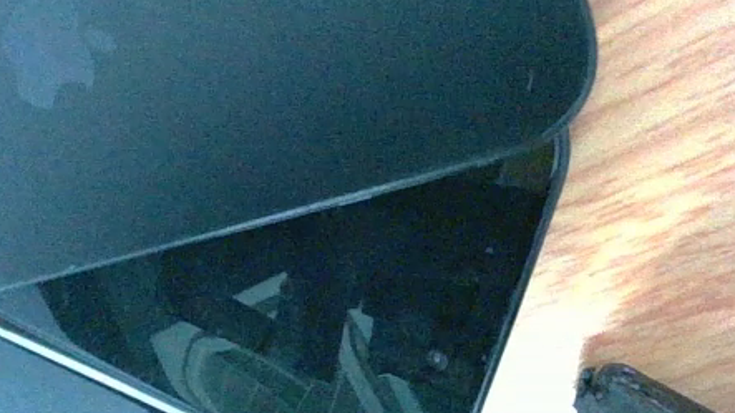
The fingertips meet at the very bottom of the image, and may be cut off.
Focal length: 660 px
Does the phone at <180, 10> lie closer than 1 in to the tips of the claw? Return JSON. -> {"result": false}
